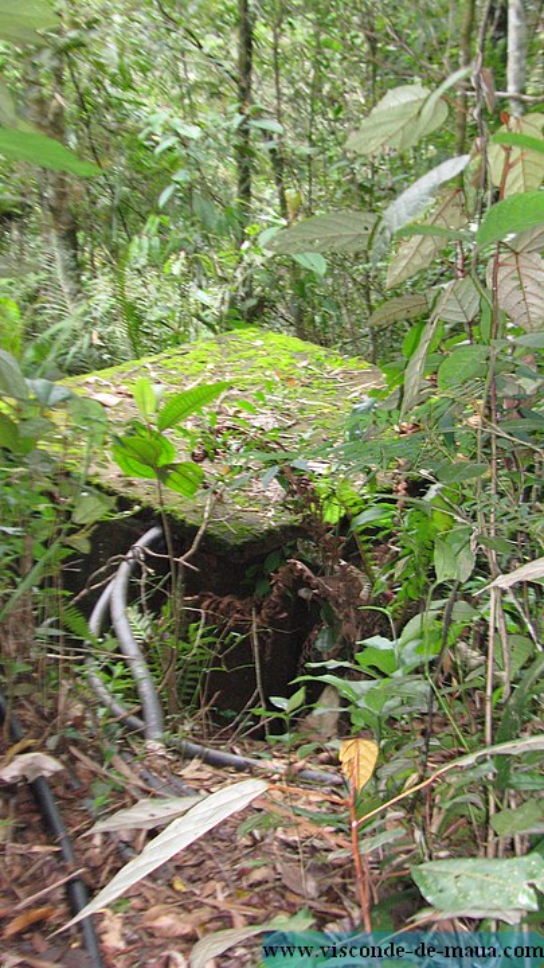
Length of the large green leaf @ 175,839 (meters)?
0.32 m
